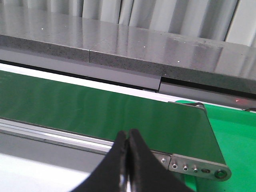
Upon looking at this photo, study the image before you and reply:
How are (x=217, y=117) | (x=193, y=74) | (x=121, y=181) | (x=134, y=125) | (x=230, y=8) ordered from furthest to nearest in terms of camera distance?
(x=230, y=8), (x=193, y=74), (x=217, y=117), (x=134, y=125), (x=121, y=181)

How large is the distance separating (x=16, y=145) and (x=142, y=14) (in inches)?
37.24

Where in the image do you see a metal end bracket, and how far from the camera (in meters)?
(196, 167), 0.265 meters

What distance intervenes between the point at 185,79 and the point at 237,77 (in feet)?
0.440

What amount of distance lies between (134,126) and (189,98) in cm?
32.5

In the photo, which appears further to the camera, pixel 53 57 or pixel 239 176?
pixel 53 57

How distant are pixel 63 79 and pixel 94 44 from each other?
0.149 meters

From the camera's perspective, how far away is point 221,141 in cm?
42.1

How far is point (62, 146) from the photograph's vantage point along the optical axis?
302 millimetres

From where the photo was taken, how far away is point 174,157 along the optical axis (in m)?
0.265

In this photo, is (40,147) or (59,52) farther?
(59,52)

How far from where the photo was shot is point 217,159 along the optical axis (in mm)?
271

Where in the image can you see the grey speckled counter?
(132, 46)

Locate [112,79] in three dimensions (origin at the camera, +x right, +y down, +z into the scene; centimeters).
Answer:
(-4.3, -3.5, 59.9)

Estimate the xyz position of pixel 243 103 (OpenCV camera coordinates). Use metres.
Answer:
(0.334, 0.036, 0.568)

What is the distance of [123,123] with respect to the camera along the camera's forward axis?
31.7 centimetres

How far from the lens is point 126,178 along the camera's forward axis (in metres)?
0.076

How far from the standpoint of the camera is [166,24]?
41.48 inches

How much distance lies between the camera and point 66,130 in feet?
0.926
